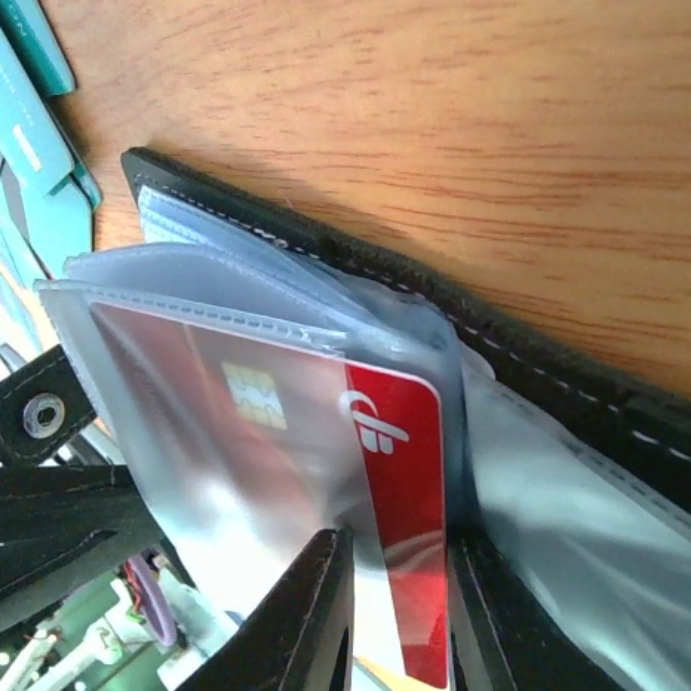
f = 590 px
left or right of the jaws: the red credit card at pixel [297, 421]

Left, no doubt.

